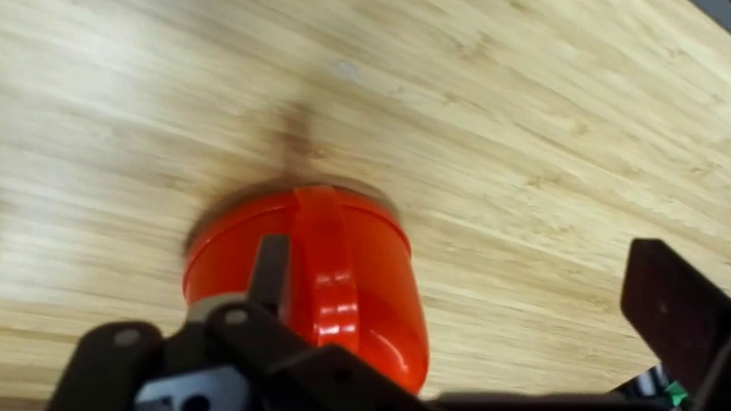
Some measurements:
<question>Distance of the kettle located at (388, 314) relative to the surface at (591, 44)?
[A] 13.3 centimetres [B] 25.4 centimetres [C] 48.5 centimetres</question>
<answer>A</answer>
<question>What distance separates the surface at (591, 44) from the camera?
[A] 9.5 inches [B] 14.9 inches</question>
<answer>A</answer>
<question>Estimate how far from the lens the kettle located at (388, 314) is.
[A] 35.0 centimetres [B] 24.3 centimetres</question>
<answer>B</answer>
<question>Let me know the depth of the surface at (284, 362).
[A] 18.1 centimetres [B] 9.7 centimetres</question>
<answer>B</answer>
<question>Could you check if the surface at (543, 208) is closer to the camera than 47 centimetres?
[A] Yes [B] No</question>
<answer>A</answer>
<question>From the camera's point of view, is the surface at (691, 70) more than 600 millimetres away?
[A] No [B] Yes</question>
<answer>A</answer>
